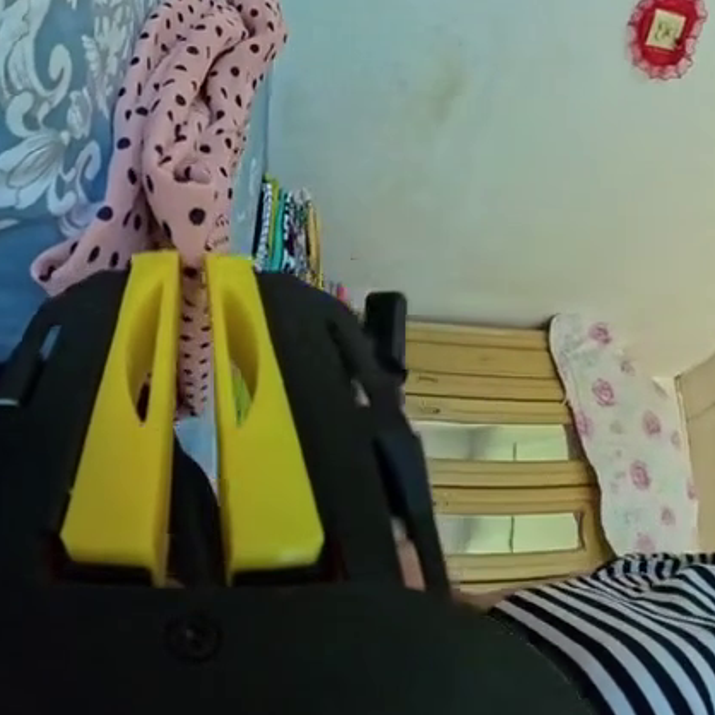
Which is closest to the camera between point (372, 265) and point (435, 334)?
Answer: Point (372, 265)
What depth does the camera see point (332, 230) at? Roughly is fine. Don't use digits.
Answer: One hundred seventy-two centimetres
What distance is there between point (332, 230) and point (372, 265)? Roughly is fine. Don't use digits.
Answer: Twenty-seven centimetres
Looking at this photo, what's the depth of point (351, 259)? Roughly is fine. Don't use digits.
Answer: One hundred eighty-eight centimetres
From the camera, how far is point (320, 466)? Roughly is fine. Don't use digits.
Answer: Eight centimetres
